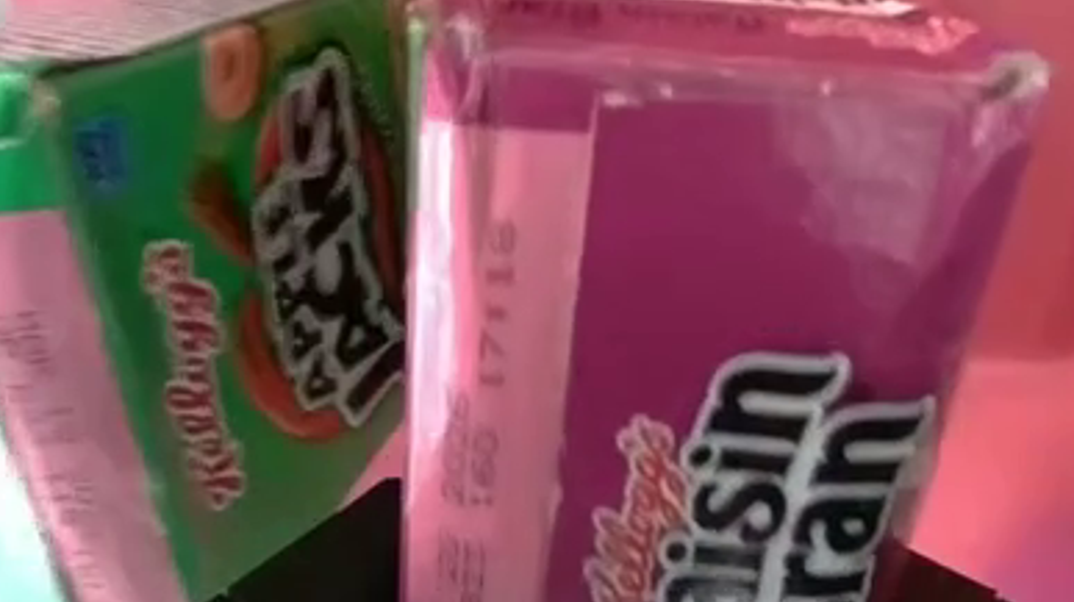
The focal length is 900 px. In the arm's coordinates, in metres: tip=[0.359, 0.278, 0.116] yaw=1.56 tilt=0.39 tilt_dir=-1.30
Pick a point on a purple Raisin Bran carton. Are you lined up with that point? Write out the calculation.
Purple Raisin Bran carton: at (675, 384)
Going straight down, the gripper lands at: (584, 521)
Gap right in the image ≈ 0.014 m
Gap up in the image ≈ 0.034 m
Image right, in the arm's axes = (cos(yaw), sin(yaw)) = (cos(1.56), sin(1.56)) = (0.011, 1.000)
Image up, in the arm's axes = (-sin(yaw), cos(yaw)) = (-1.000, 0.011)
Move = gap right * image right + gap up * image up = 0.014 * (0.011, 1.000) + 0.034 * (-1.000, 0.011) = (-0.034, 0.014) m
New position = tip + move = (0.359, 0.278) + (-0.034, 0.014) = (0.325, 0.292) m
Distance to move = sqrt((-0.034)^2 + 0.014^2) = 0.037 m
Lined up (within 0.02 m)? 0.037 >= 0.02, so no
